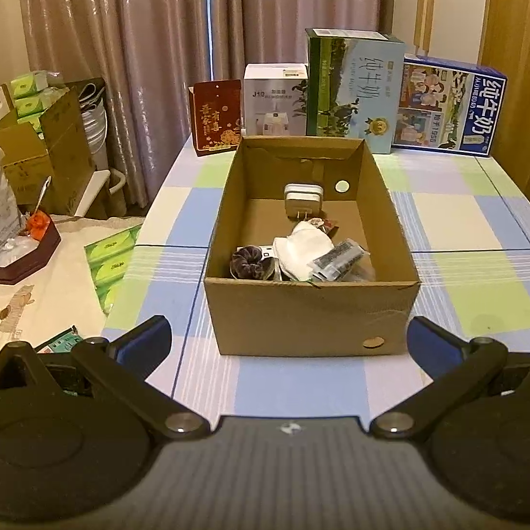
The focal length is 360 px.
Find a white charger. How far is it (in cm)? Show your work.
Pixel: (302, 201)
Edge pixels: (284, 202), (322, 202)
Span in the image = 322 − 284 = 38 px
Physical span ≈ 6.2 cm
Depth = focal length × physical span / span in the image = 360 × 6.2 / 38 = 58.7 cm
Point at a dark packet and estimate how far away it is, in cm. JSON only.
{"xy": [337, 258], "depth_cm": 46.6}
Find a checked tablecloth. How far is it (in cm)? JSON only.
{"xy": [483, 234], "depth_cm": 59.9}
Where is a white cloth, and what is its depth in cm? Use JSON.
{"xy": [302, 245], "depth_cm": 50.2}
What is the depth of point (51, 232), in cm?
93.4
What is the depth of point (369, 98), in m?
0.73
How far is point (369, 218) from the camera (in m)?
0.55
